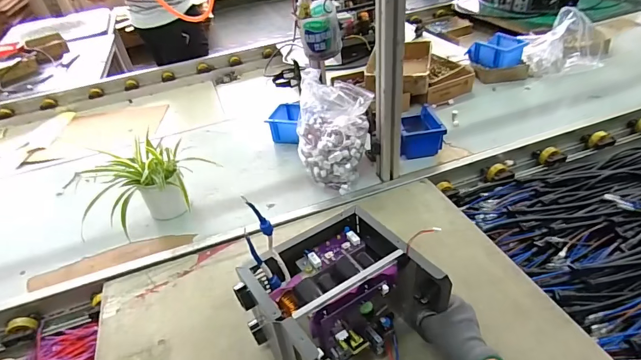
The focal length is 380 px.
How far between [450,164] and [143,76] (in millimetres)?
1306

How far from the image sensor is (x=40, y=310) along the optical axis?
71.8cm

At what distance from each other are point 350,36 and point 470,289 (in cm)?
109.2

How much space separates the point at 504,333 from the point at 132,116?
55.18 inches

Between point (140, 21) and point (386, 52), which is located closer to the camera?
point (386, 52)

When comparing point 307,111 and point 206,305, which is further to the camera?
point 307,111

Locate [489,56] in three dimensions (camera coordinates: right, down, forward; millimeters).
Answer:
(510, -372, 1184)

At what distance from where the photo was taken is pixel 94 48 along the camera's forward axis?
1.89m

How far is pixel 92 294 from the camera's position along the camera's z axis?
0.71 m

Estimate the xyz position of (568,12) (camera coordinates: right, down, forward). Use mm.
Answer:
(667, -450, 1063)

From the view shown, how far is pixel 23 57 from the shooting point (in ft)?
5.67

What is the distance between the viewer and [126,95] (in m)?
1.56

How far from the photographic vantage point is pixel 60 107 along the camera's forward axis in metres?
1.54

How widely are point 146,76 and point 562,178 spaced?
4.968 ft

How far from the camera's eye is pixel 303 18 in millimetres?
577

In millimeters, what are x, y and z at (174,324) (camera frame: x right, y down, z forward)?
(-244, 243, 622)

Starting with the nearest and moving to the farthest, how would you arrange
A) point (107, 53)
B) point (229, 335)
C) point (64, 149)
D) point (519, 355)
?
point (519, 355)
point (229, 335)
point (64, 149)
point (107, 53)

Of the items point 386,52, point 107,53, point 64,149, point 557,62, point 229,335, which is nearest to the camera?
point 229,335

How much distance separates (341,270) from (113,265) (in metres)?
0.50

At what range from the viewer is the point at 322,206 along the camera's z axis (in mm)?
817

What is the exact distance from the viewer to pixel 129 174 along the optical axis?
2.520ft

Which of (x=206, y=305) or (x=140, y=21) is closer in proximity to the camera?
(x=206, y=305)

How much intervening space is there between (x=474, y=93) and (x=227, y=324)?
0.92 meters
